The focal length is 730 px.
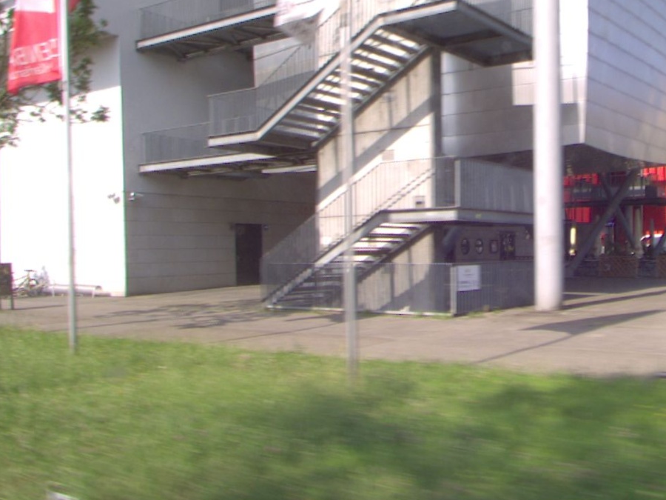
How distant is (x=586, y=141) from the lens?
19.1m

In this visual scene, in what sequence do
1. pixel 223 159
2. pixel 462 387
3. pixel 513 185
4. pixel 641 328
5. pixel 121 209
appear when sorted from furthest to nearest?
pixel 121 209 → pixel 223 159 → pixel 513 185 → pixel 641 328 → pixel 462 387

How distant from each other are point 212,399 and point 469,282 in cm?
921

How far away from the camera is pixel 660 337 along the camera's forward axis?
10659 mm

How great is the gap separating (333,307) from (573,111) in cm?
846

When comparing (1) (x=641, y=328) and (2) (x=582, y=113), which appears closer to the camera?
(1) (x=641, y=328)

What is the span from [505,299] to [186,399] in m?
10.6

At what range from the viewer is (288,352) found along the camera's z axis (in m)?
10.3

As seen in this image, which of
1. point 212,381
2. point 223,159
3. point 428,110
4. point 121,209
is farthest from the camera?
point 121,209

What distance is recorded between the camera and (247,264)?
98.4 feet

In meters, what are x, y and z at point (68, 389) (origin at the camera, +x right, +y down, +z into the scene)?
(-2.41, 1.26, 7.43)

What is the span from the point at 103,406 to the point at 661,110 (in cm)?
2130

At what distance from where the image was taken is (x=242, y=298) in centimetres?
2240

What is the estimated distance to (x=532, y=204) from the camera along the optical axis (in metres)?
17.3

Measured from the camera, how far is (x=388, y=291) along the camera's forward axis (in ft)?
60.9

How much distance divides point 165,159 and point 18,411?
827 inches

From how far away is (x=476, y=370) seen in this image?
306 inches

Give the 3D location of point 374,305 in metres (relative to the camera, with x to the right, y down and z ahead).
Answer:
(1.09, 1.38, 18.85)

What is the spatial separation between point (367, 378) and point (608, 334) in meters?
5.58

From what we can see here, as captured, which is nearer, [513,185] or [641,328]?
[641,328]

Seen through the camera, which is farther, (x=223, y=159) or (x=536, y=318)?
(x=223, y=159)

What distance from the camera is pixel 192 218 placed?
2807 centimetres

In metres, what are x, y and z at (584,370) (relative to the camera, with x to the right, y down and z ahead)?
(2.61, 1.22, 7.24)
